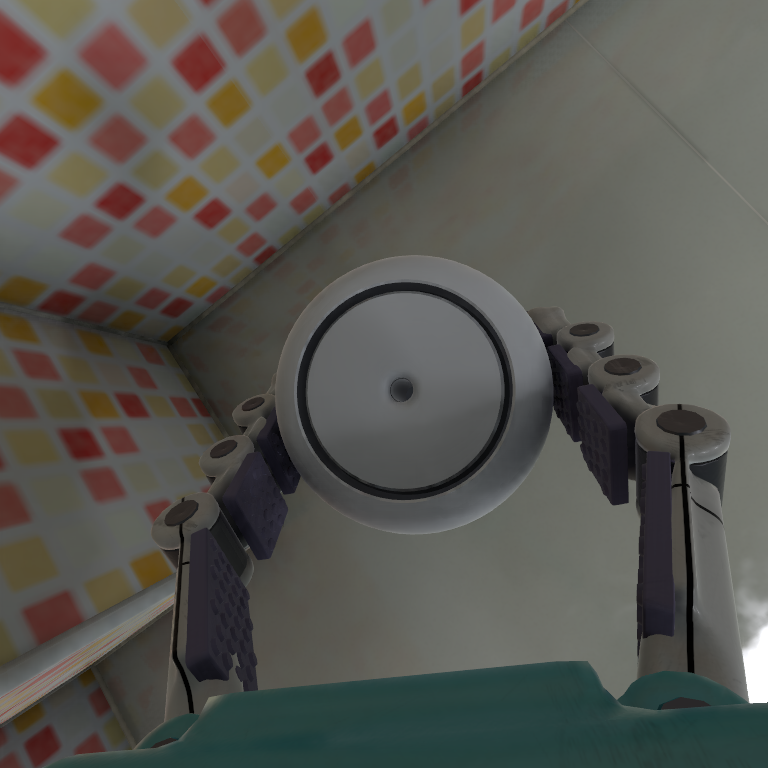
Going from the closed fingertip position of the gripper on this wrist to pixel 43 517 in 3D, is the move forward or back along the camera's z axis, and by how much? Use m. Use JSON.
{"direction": "forward", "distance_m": 0.029}

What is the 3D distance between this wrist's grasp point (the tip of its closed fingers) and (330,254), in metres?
0.223

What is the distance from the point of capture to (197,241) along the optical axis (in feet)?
0.930

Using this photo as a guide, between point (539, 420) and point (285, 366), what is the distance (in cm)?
6.6

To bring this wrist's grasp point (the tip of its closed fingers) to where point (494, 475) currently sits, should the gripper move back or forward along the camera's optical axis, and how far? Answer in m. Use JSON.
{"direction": "back", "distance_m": 0.047}

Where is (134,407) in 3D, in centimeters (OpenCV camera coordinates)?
(-15.7, 1.5, 27.3)

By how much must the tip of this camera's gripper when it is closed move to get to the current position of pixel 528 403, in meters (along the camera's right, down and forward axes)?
(0.023, 0.005, -0.047)

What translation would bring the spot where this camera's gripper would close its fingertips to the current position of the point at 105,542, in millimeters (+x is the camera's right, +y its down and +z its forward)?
(-137, 72, 46)

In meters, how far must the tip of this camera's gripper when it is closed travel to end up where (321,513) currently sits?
0.211

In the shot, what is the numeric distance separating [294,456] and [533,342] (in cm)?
6.8

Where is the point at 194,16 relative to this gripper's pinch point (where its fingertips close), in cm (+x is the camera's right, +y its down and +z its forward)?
(-8.8, -14.9, 2.6)

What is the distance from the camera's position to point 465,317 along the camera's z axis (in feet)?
0.351

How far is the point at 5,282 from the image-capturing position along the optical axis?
224mm

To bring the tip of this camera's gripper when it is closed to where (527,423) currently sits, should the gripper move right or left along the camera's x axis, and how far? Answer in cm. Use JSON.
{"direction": "right", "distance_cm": 2.3}

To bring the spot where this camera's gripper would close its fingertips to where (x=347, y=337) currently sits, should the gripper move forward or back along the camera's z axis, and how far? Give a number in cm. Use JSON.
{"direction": "back", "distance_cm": 3.7}

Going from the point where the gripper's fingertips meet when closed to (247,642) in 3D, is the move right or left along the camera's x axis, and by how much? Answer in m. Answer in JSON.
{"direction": "left", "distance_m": 0.039}

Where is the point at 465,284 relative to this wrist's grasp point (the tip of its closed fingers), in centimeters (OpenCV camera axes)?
(0.9, -2.4, -4.2)

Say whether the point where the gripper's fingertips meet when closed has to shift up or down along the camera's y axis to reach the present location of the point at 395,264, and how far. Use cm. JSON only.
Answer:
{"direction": "up", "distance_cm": 3.1}

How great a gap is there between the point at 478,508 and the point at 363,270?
0.067m

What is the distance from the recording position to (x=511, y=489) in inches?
4.25
